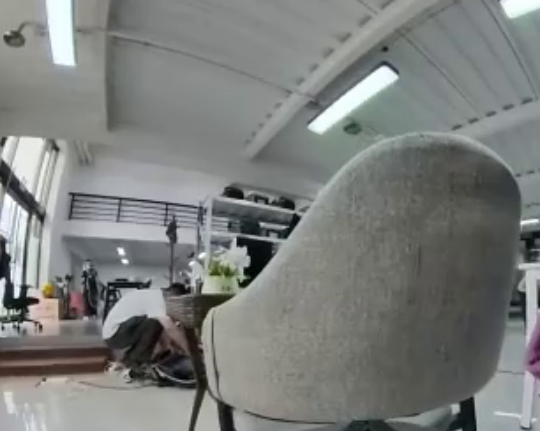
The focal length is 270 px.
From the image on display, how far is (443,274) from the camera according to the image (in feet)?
0.631

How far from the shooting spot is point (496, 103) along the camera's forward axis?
245.0 cm

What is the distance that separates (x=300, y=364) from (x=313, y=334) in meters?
0.032

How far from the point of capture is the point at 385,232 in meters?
0.205

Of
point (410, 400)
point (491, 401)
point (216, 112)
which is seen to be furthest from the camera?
point (216, 112)

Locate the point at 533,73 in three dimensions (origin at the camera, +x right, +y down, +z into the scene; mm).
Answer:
(2484, -1735, 1880)

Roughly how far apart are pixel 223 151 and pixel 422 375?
4.350 m

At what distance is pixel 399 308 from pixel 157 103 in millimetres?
3806

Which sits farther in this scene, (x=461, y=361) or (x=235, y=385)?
(x=235, y=385)

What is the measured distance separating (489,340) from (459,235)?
0.132 metres

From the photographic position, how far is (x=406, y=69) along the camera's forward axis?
8.095ft

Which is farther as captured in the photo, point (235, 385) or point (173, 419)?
point (173, 419)

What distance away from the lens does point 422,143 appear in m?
0.206

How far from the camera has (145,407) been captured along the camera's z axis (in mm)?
1469

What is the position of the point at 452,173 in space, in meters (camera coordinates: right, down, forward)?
(0.153, -0.045, 0.200)

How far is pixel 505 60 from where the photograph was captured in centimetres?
192.5

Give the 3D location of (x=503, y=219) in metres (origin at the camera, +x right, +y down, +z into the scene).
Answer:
(0.228, -0.009, 0.204)

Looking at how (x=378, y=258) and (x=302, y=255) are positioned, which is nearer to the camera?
(x=378, y=258)

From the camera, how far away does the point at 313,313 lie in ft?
0.713

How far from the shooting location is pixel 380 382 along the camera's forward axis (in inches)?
7.43

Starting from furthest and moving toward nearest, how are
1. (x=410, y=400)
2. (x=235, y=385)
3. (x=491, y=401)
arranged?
(x=491, y=401) > (x=235, y=385) > (x=410, y=400)

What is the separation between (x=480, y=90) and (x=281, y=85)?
7.221 feet

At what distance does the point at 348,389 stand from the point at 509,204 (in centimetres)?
25.1
